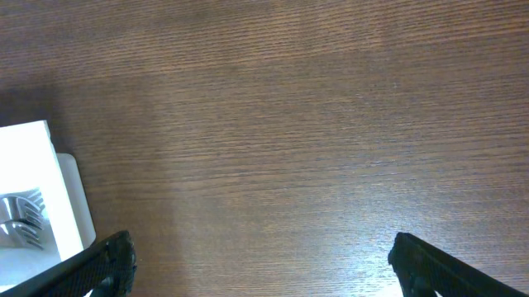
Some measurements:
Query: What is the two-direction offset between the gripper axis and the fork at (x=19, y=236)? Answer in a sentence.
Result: Move the gripper 21.3 cm to the left and 9.7 cm down.
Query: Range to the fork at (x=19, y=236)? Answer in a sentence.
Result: From the lens, the fork at (x=19, y=236) is about 23.3 cm away.
